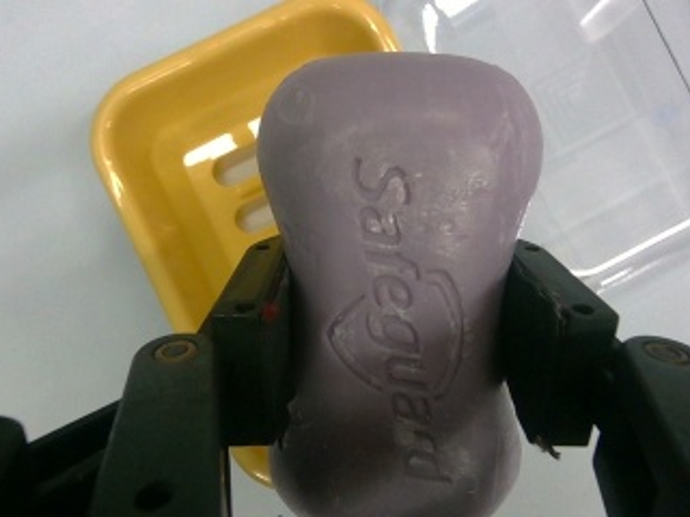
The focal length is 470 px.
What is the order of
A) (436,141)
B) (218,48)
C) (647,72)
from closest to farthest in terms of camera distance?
(436,141) < (218,48) < (647,72)

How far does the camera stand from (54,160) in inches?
6.54

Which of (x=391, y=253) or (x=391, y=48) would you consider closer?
(x=391, y=253)

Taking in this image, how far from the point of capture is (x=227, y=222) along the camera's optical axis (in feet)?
0.510

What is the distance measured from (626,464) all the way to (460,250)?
0.037m

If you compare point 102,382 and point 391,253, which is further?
point 102,382

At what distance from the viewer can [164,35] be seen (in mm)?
165

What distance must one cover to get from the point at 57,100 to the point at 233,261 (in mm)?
88

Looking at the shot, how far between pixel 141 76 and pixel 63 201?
0.218 feet

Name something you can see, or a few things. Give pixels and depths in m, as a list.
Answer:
- yellow dish (175, 194): 0.150 m

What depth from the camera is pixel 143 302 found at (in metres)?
0.167

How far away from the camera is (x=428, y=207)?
0.216 ft

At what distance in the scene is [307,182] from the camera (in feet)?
0.224

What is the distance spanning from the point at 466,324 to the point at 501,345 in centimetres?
1.6

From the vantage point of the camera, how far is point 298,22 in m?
0.130

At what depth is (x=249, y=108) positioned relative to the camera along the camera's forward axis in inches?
5.93

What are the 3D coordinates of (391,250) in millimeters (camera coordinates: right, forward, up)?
(7, 67, 1)

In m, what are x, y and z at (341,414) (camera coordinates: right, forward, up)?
(-0.001, 0.073, -0.024)
